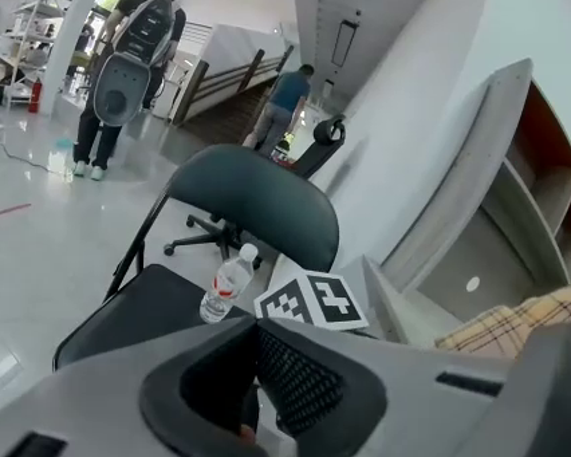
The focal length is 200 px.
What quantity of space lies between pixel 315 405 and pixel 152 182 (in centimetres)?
201.1

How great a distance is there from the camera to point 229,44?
300.6cm

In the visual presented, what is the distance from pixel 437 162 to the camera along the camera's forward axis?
416 mm

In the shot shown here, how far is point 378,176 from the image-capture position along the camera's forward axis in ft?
2.190

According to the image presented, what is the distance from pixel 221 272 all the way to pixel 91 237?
3.330 ft

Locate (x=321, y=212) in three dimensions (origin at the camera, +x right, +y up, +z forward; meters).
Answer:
(0.086, 0.039, 0.488)

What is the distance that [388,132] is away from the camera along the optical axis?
769 mm

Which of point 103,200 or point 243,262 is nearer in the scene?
point 243,262

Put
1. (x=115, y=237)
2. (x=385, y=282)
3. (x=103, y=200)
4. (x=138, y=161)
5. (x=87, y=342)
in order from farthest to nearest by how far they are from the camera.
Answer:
1. (x=138, y=161)
2. (x=103, y=200)
3. (x=115, y=237)
4. (x=385, y=282)
5. (x=87, y=342)

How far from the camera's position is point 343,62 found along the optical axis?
9.088ft

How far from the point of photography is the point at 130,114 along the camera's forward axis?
0.958 metres

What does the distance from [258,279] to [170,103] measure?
3.713m

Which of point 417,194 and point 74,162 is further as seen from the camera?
point 74,162

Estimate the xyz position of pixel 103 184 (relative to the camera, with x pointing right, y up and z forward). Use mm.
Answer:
(-1396, 340, 1172)

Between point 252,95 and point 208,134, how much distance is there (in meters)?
1.662

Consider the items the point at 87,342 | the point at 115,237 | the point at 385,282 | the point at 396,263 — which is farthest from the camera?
the point at 115,237

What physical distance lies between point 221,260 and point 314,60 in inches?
160.08

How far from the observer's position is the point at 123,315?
0.321 meters

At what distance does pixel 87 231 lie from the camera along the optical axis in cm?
81.9

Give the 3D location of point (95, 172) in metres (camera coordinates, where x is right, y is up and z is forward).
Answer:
(-1.423, 0.425, 1.100)

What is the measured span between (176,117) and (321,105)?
3.359 metres

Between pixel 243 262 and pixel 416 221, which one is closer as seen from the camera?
pixel 243 262

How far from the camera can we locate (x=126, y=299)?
1.157 ft
